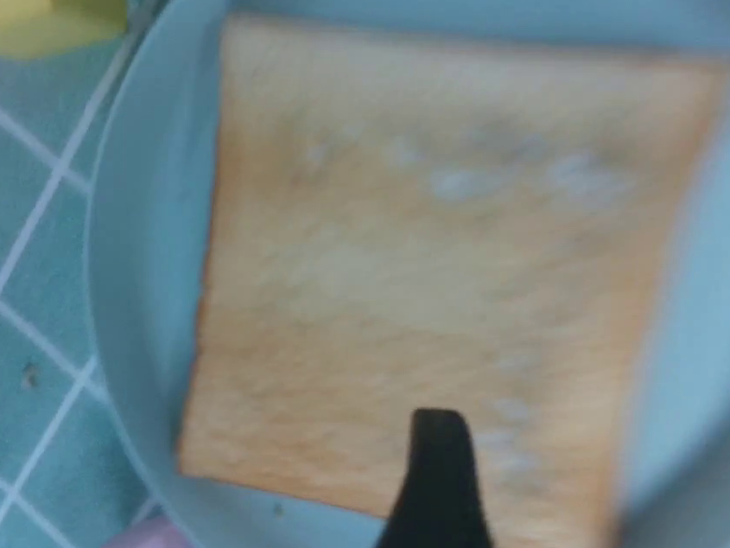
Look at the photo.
**Question:** The spot at pixel (374, 9) or the spot at pixel (714, 81): which one is nearer the camera? Answer in JSON.
**Answer:** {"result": "spot at pixel (714, 81)"}

**Question:** Find the depth of the spot at pixel (113, 12). Measure in inches. Answer in JSON.
**Answer:** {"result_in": 8.4}

**Question:** Checking: how far is the spot at pixel (3, 268) from my camera right now, in inches? Answer in JSON.
**Answer:** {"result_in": 9.5}

**Question:** How far does the spot at pixel (320, 40) lie from the point of view of this shot, in inches? Answer in JSON.
**Answer:** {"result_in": 7.5}

**Question:** Estimate the distance between the camera and the spot at pixel (441, 315). Measure in inches. Answer in JSON.
**Answer:** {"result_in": 7.4}

**Question:** please estimate depth for the spot at pixel (139, 434)
Measure in inches. Answer in JSON.
**Answer:** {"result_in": 8.4}

